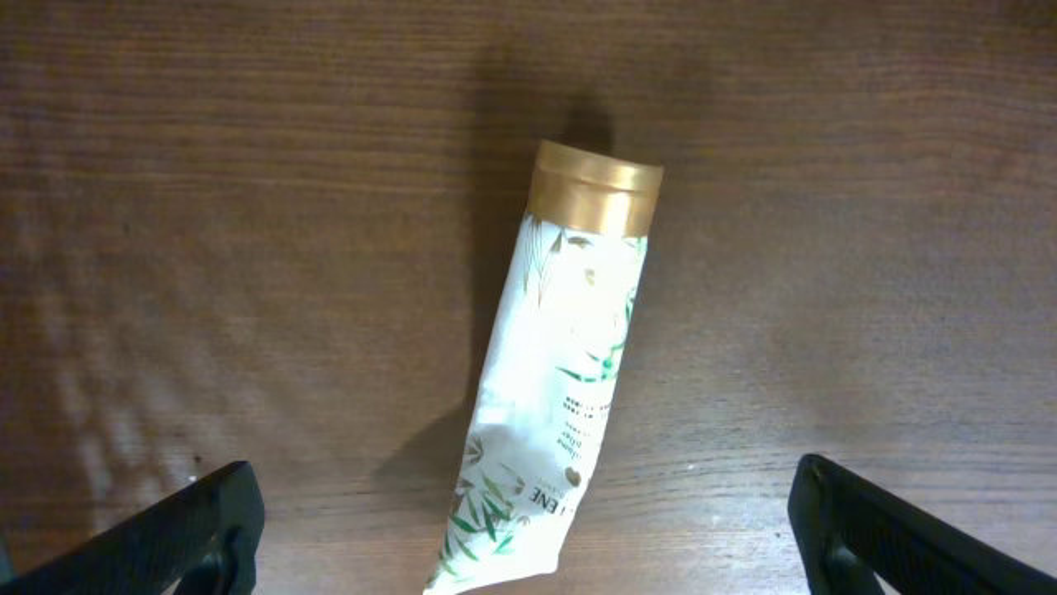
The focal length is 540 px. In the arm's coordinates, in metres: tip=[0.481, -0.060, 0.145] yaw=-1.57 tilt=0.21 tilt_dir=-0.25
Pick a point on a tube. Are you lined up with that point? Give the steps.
Tube: at (564, 319)
Going straight down, the gripper lands at: (511, 306)
Offset right in the picture ≈ 0.020 m
Offset up in the picture ≈ -0.001 m
Picture right, in the arm's axes = (cos(yaw), sin(yaw)) = (cos(-1.57), sin(-1.57)) = (0.001, -1.000)
Picture up, in the arm's axes = (-sin(yaw), cos(yaw)) = (1.000, 0.001)
Move = offset right × picture right + offset up × picture up = 0.020 × (0.001, -1.000) + (-0.001) × (1.000, 0.001) = (-0.001, -0.020) m
Target = tip + move = (0.481, -0.060) + (-0.001, -0.020) = (0.480, -0.080) m
Distance to move = √((-0.001)² + (-0.020)²) = 0.02002 m
Lined up (within 0.02 m)? 0.02002 ≥ 0.02, so no
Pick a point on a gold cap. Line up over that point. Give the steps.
Gold cap: at (592, 195)
Going straight down, the gripper lands at: (511, 306)
Offset right in the picture ≈ 0.027 m
Offset up in the picture ≈ 0.045 m
Picture right, in the arm's axes = (cos(yaw), sin(yaw)) = (cos(-1.57), sin(-1.57)) = (0.001, -1.000)
Picture up, in the arm's axes = (-sin(yaw), cos(yaw)) = (1.000, 0.001)
Move = offset right × picture right + offset up × picture up = 0.027 × (0.001, -1.000) + 0.045 × (1.000, 0.001) = (0.045, -0.027) m
Target = tip + move = (0.481, -0.060) + (0.045, -0.027) = (0.526, -0.087) m
Distance to move = √(0.045² + (-0.027)²) = 0.052 m
Lined up to begin with (within 0.02 m)? 0.052 ≥ 0.02, so no
